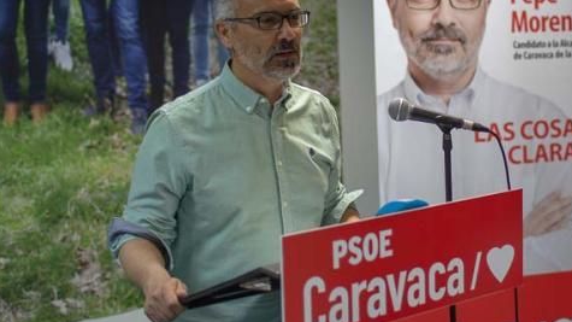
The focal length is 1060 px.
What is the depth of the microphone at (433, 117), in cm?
250.2
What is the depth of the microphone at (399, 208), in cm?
211.1
